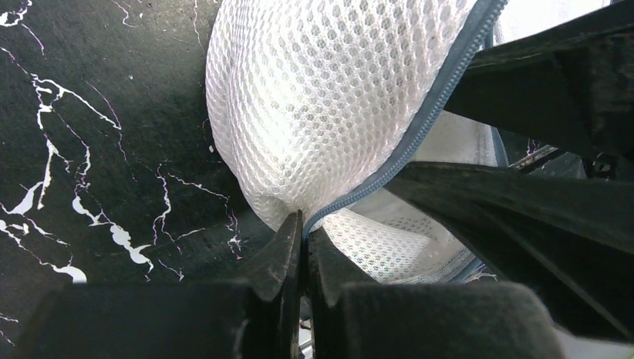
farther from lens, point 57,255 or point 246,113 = point 57,255
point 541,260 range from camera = 3.8 in
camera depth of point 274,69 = 4.2 in
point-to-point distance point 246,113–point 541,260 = 4.1 in
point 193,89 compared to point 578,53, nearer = point 578,53
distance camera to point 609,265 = 3.5 in
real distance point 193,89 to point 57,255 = 4.5 in
